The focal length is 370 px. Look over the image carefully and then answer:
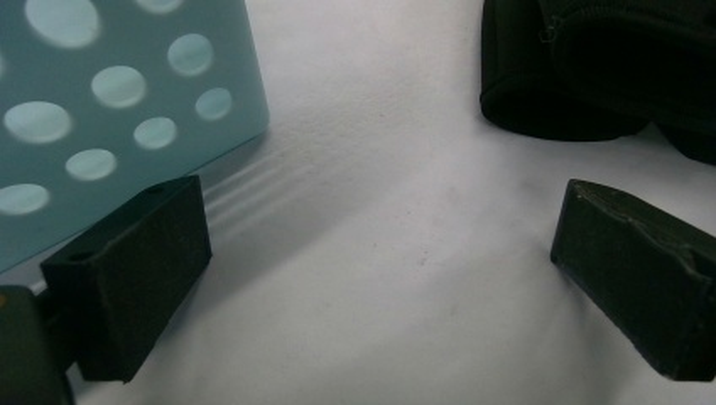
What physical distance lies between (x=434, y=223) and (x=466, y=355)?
0.113ft

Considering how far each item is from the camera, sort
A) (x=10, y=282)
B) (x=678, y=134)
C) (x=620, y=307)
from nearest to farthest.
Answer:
1. (x=620, y=307)
2. (x=10, y=282)
3. (x=678, y=134)

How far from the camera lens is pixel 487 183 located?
109mm

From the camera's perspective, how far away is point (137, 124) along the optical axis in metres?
0.088

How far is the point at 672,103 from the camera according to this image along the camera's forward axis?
10.2 cm

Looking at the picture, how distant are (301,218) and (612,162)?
0.097m

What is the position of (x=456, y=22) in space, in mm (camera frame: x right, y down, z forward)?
(38, -70, 141)

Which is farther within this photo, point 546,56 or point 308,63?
point 308,63

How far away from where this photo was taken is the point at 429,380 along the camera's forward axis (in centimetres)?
8.5

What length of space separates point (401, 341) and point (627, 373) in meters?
0.054

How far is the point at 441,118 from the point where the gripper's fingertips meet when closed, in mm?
35

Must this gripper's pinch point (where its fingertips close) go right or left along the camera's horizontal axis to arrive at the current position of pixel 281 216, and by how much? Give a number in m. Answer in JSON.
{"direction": "left", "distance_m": 0.031}

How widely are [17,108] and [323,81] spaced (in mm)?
80

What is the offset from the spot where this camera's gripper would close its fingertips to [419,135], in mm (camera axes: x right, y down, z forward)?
(10, -23, 4)

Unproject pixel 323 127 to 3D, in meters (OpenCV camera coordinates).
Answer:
(-0.011, -0.024, 0.116)

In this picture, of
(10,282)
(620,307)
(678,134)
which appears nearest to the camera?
(620,307)

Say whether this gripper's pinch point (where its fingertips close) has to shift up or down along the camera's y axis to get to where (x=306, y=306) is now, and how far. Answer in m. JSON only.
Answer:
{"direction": "down", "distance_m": 0.024}

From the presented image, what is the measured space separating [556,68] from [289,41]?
89mm

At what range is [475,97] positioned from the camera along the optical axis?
12.4 cm

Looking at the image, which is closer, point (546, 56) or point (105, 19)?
point (105, 19)

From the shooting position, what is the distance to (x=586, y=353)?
8.8 cm

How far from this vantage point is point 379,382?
8.4 cm

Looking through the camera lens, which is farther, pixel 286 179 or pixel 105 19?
pixel 286 179

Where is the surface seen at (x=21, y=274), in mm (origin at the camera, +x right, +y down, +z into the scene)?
(-83, 18, 89)

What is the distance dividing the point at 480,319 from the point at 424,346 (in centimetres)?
1.6

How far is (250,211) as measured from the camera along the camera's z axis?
4.04 inches

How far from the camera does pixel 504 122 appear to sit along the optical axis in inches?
4.65
